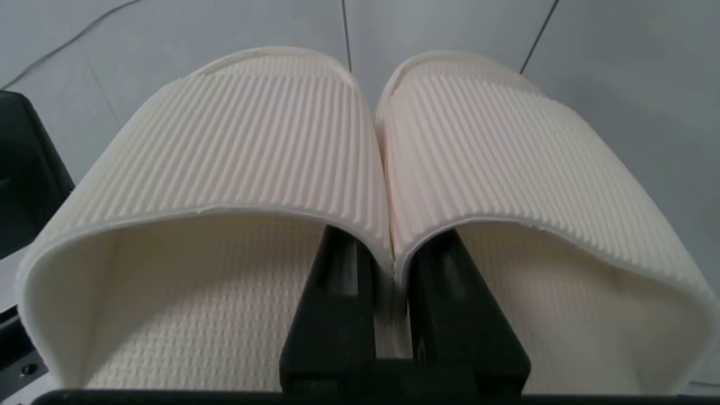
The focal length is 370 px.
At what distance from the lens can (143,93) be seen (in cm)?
105.8

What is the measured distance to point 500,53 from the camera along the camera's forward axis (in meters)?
0.29

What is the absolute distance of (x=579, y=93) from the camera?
9.84 inches

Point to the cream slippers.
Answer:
[371, 146]
